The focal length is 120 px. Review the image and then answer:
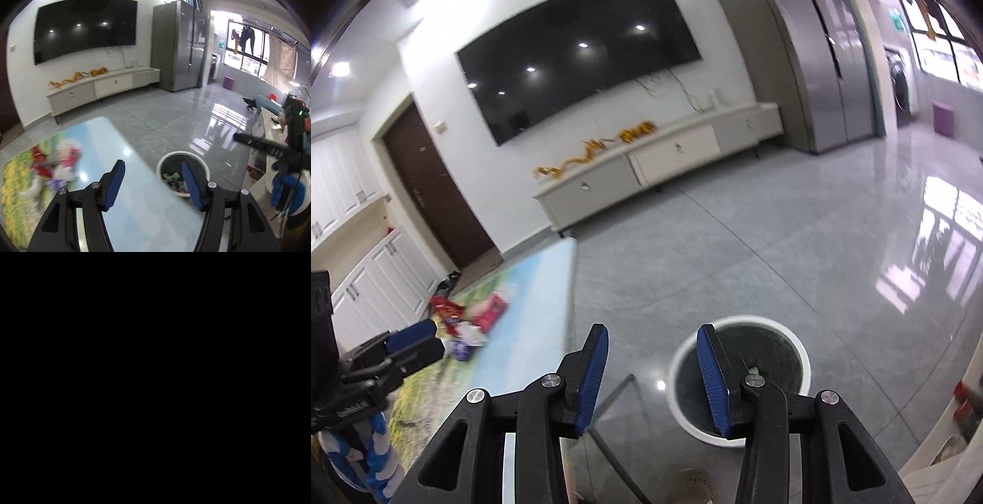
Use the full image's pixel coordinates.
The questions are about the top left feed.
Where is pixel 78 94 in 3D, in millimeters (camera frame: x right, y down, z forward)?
(-926, -447, 1208)

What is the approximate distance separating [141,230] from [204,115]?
1.523 meters

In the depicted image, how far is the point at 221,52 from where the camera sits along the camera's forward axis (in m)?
2.645

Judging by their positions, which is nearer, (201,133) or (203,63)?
(201,133)

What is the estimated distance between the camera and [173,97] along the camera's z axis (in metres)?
1.855

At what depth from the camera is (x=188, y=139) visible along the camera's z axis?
107.2cm

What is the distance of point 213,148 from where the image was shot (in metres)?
0.992

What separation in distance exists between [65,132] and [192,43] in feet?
7.397

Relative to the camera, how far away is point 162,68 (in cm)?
189.4

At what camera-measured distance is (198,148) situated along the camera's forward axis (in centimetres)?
98.4

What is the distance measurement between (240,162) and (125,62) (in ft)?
6.837

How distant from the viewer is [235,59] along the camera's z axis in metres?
2.517

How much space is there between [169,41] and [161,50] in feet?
0.799

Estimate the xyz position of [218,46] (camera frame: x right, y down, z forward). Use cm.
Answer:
(197.3, -256.0, 253.0)

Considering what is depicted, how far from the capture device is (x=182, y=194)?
0.410 metres

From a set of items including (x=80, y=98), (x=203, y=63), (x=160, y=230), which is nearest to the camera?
(x=160, y=230)

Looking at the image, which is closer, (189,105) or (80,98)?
(80,98)
